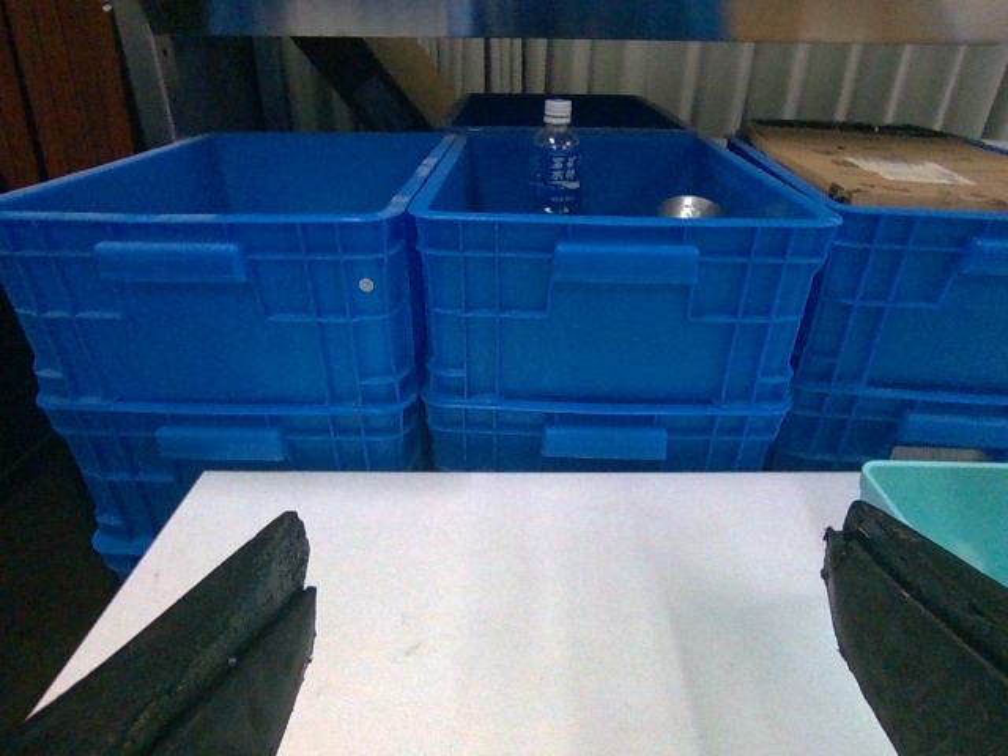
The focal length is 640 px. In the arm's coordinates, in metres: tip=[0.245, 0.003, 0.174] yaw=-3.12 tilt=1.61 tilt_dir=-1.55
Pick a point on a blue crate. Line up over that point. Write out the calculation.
Blue crate: pixel (615, 303)
Where the gripper would land: below the picture
Gap right in the picture: about 0.067 m
Gap up in the picture: about 0.383 m
Picture right, in the arm's axes = (cos(yaw), sin(yaw)) = (cos(-3.12), sin(-3.12)) = (-1.000, -0.022)
Picture up, in the arm's axes = (-sin(yaw), cos(yaw)) = (0.022, -1.000)
Move = gap right * picture right + gap up * picture up = 0.067 * (-1.000, -0.022) + 0.383 * (0.022, -1.000) = (-0.059, -0.384) m
Target = tip + move = (0.245, 0.003) + (-0.059, -0.384) = (0.186, -0.381) m
Distance to move = sqrt((-0.059)^2 + (-0.384)^2) = 0.389 m
Lined up before the move (within 0.02 m)? 0.389 >= 0.02, so no
